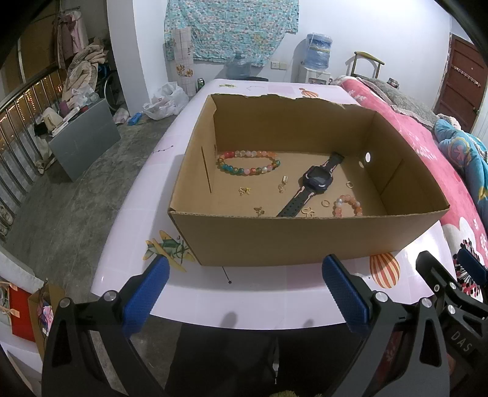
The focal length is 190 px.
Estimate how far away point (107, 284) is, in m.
0.184
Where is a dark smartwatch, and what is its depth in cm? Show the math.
Pixel: (317, 178)
Edge pixels: (302, 180), (320, 193)
Span in pixels = sqrt((320 - 302)^2 + (193 - 180)^2) = 22 px
Actual span ≈ 3.3 cm
Distance from the camera = focal length * actual span / span in pixels = 190 * 3.3 / 22 = 28.5 cm
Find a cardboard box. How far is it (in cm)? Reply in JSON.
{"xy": [402, 200], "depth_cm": 21.0}
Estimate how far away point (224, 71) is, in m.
1.573
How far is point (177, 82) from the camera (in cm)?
152.7
